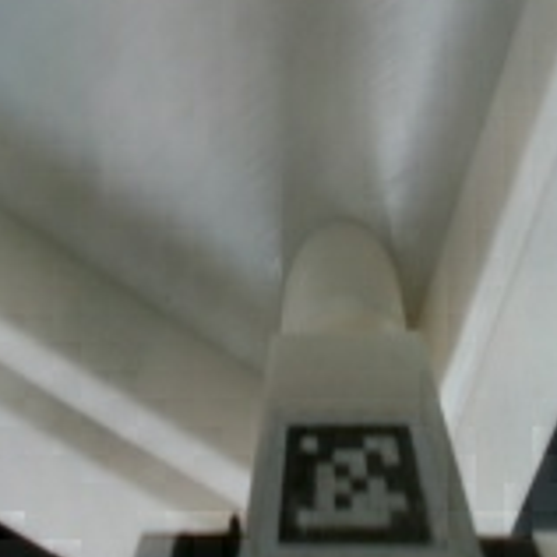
Question: Find the distance between the surface at (x=199, y=58) and the camera. Answer in cm. Use a full sentence.
Answer: The depth of the surface at (x=199, y=58) is 12.5cm.

Question: From the camera, how far is the surface at (x=527, y=248) (cm)? Use a full sentence.
Answer: The estimated depth of the surface at (x=527, y=248) from the camera is 10.8cm.

Question: Tell me how far into the scene the surface at (x=19, y=527) sits, measured from the camera. Answer in cm. Use a full sentence.
Answer: The distance from the camera to the surface at (x=19, y=527) comes out to 12.8cm.

Question: Quick check: how far is the surface at (x=199, y=58) from the surface at (x=19, y=527) (cm)? Use a full sentence.
Answer: The surface at (x=199, y=58) and the surface at (x=19, y=527) are 7.1cm apart.

Question: Along the viewing direction, how far away is the surface at (x=223, y=255) (cm)? Use a full sentence.
Answer: The surface at (x=223, y=255) has a depth from the camera of 13.6cm.

Question: The surface at (x=223, y=255) from the surface at (x=181, y=424), distance (cm)? Use a full sentence.
Answer: The actual distance between the surface at (x=223, y=255) and the surface at (x=181, y=424) is close to 2.6cm.

Question: Distance of the surface at (x=181, y=424) from the lens (cm)? Use a full sentence.
Answer: The distance from the camera to the surface at (x=181, y=424) comes out to 12.2cm.

